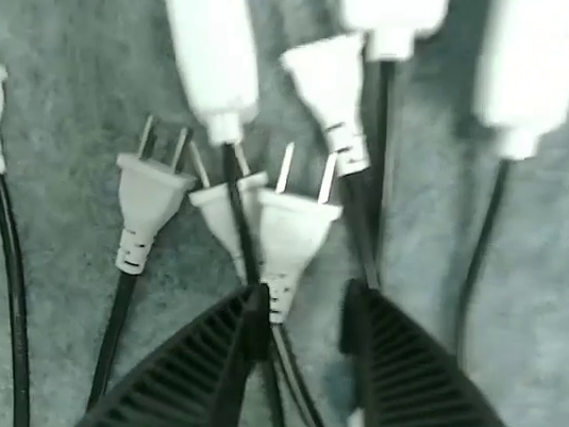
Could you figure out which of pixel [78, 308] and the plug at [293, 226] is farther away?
pixel [78, 308]
